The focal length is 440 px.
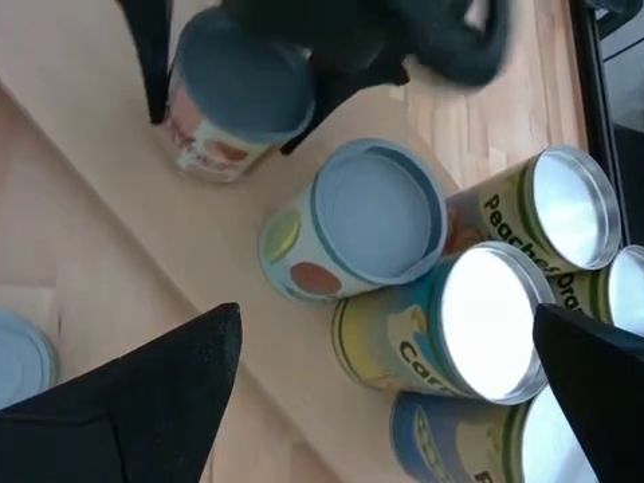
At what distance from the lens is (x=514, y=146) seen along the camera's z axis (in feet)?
1.383

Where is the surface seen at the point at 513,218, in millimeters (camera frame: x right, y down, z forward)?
(99, -12, 217)

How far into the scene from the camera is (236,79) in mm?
195

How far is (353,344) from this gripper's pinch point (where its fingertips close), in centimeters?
12.5

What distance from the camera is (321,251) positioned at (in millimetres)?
179

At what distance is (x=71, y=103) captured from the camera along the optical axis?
0.225 metres

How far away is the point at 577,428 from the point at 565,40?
559mm

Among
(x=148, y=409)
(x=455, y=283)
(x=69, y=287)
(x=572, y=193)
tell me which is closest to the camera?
(x=148, y=409)

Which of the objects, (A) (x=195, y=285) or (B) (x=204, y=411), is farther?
(A) (x=195, y=285)

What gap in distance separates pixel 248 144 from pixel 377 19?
0.284ft

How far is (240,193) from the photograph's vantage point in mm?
249

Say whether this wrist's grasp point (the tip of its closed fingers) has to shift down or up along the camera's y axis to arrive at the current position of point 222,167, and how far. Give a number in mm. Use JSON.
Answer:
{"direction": "up", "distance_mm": 55}

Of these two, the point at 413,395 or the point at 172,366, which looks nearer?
the point at 172,366

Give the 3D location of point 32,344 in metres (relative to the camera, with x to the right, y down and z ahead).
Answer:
(-0.132, 0.047, 0.207)

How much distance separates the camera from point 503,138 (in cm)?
41.7

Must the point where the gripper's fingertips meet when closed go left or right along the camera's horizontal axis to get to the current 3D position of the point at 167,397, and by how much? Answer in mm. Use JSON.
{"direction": "left", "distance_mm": 44}

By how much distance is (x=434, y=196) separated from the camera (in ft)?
0.656

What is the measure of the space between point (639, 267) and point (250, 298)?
21.9 centimetres

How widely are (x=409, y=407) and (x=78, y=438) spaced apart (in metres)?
0.212

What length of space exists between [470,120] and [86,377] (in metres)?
0.403

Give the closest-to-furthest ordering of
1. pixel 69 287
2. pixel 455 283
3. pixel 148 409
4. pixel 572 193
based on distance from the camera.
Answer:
pixel 148 409, pixel 455 283, pixel 572 193, pixel 69 287

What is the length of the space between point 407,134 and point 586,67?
0.338 m

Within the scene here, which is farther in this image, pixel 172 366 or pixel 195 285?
pixel 195 285

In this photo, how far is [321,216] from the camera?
0.569ft

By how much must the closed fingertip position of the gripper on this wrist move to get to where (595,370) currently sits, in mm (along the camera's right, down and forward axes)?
(34, 6, -28)

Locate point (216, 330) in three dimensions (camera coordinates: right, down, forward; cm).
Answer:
(-2.1, 1.8, 8.9)

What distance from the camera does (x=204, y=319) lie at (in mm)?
94
